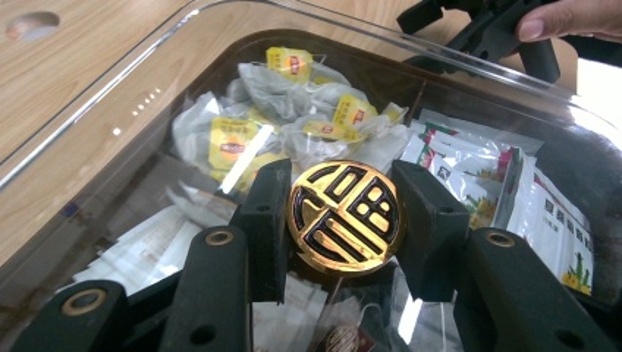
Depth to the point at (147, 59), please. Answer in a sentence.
From the viewpoint of this photo, the point at (147, 59) is 11.7 inches away.
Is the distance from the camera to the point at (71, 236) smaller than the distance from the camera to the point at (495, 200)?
yes
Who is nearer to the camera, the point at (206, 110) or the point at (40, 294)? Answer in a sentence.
Between the point at (206, 110) and the point at (40, 294), the lens is nearest to the point at (40, 294).
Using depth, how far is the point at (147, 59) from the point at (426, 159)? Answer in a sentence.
The estimated distance from the point at (426, 159) to the point at (147, 59) is 10.6 inches.
